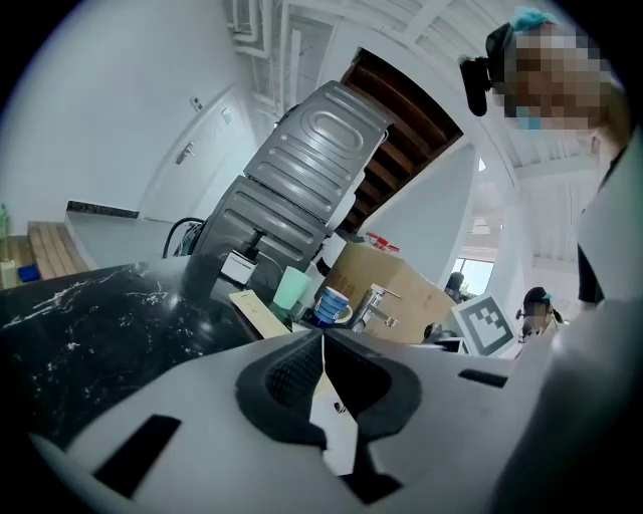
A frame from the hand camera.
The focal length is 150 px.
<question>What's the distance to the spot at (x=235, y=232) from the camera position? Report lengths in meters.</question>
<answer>The distance from the camera to the spot at (x=235, y=232) is 0.615 meters.</answer>
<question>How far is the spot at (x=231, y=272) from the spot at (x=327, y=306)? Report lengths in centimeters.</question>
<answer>The spot at (x=231, y=272) and the spot at (x=327, y=306) are 24.4 centimeters apart.</answer>
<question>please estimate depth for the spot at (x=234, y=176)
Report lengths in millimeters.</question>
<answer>The spot at (x=234, y=176) appears at a camera distance of 2617 millimeters.</answer>
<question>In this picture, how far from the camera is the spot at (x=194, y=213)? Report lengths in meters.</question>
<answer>The distance from the camera to the spot at (x=194, y=213) is 2.069 meters.</answer>
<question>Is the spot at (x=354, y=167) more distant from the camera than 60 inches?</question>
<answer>no</answer>
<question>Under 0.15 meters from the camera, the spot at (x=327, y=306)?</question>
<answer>no</answer>
